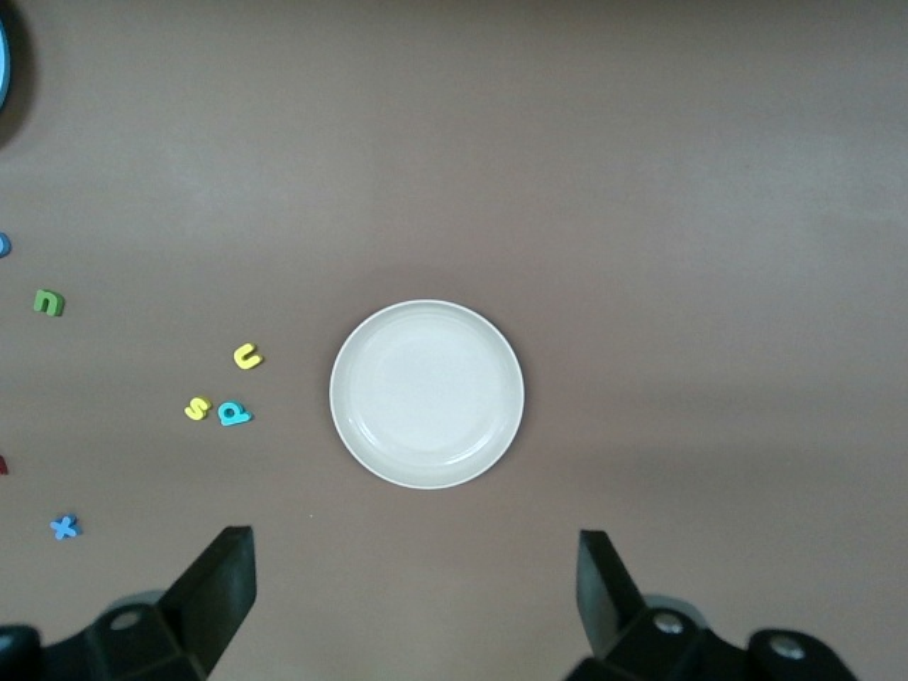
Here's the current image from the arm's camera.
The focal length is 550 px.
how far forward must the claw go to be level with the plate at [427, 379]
about 411 millimeters

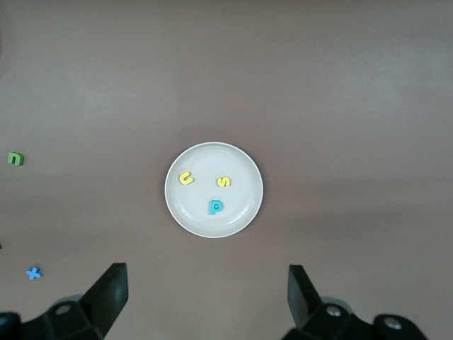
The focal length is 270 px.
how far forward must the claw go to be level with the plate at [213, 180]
about 405 millimeters

